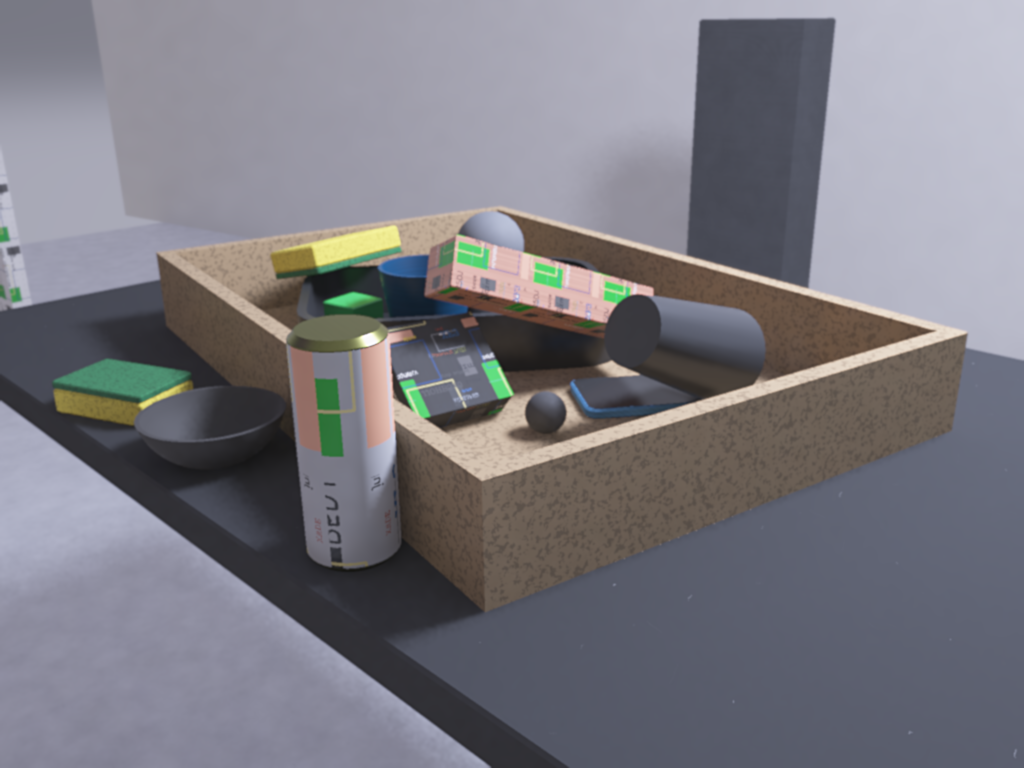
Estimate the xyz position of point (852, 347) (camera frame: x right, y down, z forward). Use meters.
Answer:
(0.262, -0.028, 0.736)

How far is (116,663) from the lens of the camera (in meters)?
1.618

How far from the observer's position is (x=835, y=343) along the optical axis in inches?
29.47

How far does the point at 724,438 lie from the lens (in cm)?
55.5

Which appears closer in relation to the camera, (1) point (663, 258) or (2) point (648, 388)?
(2) point (648, 388)

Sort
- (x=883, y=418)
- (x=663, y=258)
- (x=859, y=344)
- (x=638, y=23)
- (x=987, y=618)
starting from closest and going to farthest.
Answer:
(x=987, y=618)
(x=883, y=418)
(x=859, y=344)
(x=663, y=258)
(x=638, y=23)

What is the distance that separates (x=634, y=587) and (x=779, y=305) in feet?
1.192

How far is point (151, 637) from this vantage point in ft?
5.528

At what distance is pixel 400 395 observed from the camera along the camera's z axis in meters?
0.683

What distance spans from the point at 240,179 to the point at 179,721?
3.647m

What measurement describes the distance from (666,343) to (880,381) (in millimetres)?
141

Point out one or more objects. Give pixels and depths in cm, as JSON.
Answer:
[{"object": "ball", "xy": [545, 412], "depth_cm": 67.3}, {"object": "cup", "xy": [686, 344], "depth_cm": 64.6}]

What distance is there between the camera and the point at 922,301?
115.76 inches

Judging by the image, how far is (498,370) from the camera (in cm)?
71.8

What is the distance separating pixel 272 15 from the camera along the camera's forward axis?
13.880 feet

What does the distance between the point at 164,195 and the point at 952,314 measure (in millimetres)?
3956

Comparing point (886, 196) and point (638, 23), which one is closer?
point (886, 196)

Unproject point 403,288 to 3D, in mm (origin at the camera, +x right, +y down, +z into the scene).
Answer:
(-91, -80, 805)
